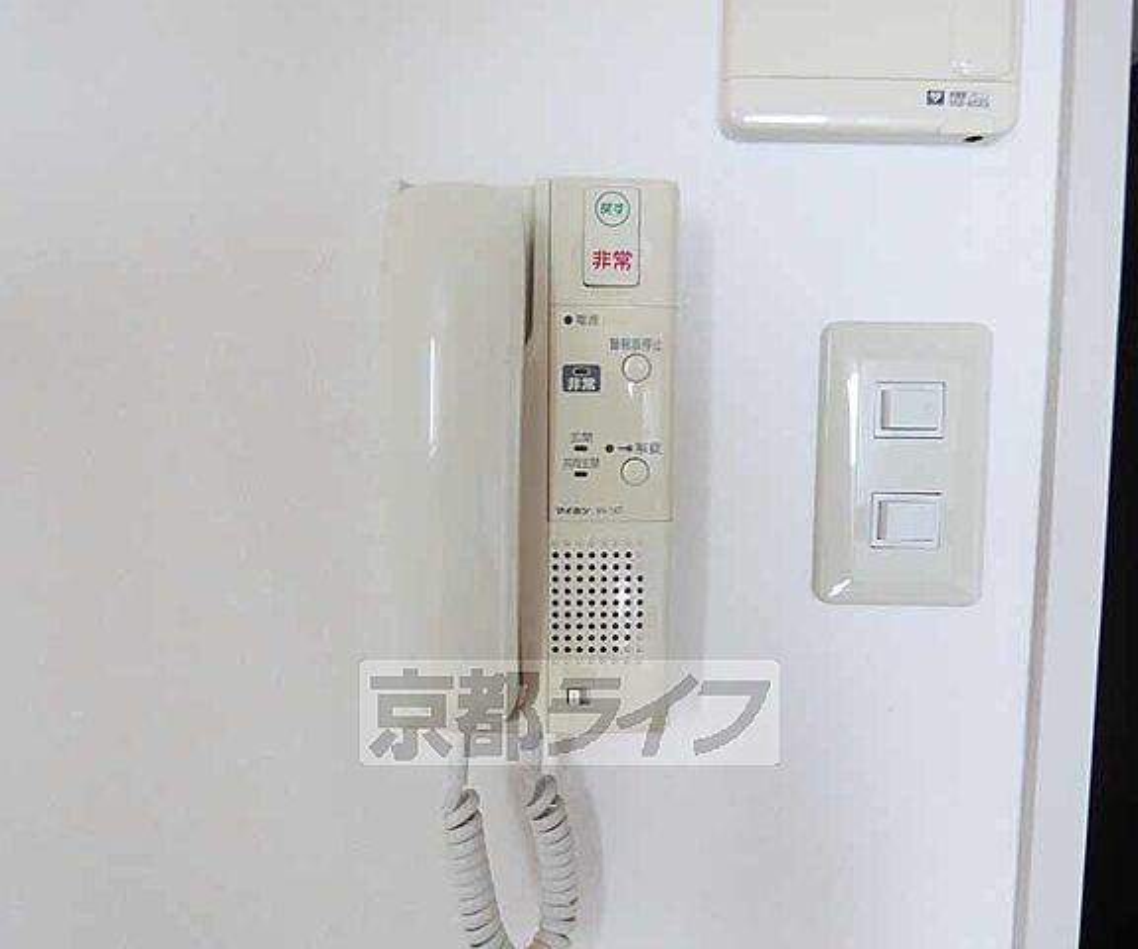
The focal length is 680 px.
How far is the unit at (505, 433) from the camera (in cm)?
25.7
